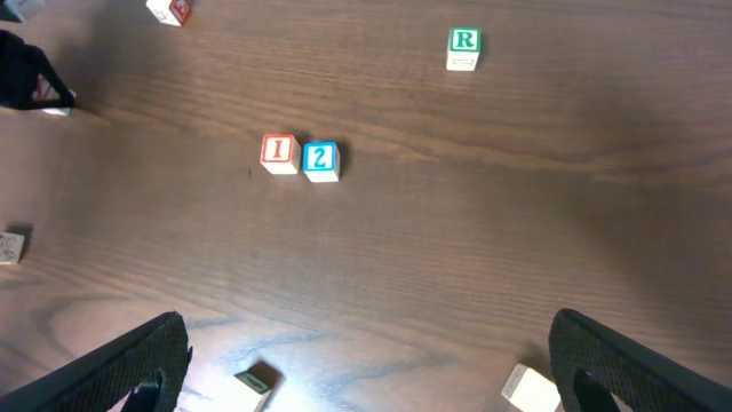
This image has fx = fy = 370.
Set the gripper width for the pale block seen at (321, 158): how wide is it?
3.5 centimetres

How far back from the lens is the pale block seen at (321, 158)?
35.1 centimetres

